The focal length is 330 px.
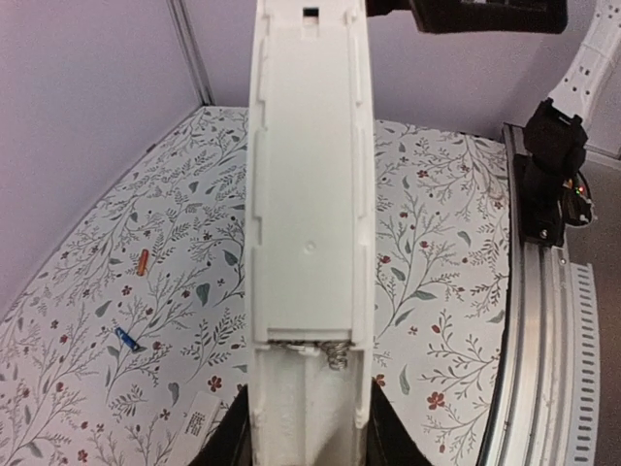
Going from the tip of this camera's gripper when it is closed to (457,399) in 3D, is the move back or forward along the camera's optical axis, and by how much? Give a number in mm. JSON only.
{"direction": "forward", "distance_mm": 181}

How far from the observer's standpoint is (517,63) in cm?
47.4

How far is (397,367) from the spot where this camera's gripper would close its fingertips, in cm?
25.0

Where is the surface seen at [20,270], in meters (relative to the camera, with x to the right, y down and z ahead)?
(-0.527, 0.077, 0.448)

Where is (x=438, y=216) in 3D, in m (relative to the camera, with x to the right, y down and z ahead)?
(0.181, -0.017, 0.436)

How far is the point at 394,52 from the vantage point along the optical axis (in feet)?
1.853

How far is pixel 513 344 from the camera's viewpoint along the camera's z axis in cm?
29.8

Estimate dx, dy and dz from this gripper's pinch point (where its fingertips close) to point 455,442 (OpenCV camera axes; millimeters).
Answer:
(139, 148, 153)

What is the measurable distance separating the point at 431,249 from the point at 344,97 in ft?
1.195

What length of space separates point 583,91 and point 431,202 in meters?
0.267

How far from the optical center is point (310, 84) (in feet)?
0.234

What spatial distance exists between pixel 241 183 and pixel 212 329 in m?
0.260

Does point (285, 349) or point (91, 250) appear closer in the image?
point (285, 349)

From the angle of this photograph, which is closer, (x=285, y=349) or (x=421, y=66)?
(x=285, y=349)

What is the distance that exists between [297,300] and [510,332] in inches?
13.54

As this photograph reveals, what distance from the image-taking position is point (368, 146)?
0.071 metres

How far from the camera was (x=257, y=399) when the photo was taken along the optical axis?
2.81 inches

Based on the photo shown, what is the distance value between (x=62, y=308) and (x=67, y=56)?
449mm

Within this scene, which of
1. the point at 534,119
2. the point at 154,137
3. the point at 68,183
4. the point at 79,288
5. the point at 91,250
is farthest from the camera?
the point at 154,137

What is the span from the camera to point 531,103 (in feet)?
1.696

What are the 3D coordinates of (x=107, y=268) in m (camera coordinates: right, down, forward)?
(-0.311, 0.062, 0.449)

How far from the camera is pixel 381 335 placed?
33.4 cm

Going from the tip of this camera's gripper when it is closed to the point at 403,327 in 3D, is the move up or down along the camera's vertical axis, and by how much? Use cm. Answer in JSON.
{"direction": "down", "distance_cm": 5.5}

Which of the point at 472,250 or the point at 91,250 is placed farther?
the point at 91,250

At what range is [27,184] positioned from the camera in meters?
0.441

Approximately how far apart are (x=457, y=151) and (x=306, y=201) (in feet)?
1.778

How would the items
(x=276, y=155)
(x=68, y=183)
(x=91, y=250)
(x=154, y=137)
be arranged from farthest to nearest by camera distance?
(x=154, y=137)
(x=68, y=183)
(x=91, y=250)
(x=276, y=155)
